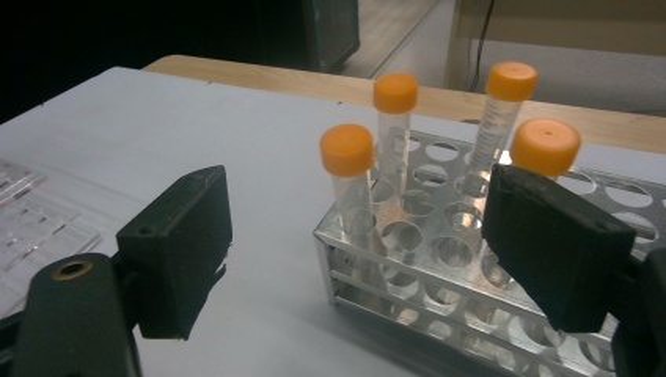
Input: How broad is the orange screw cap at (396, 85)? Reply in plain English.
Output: The orange screw cap at (396, 85): about 2.0 cm.
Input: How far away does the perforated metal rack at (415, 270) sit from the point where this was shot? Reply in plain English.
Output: Looks like 15.1 cm.
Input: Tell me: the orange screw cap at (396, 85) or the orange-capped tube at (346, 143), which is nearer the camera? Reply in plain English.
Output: The orange-capped tube is nearer the lens.
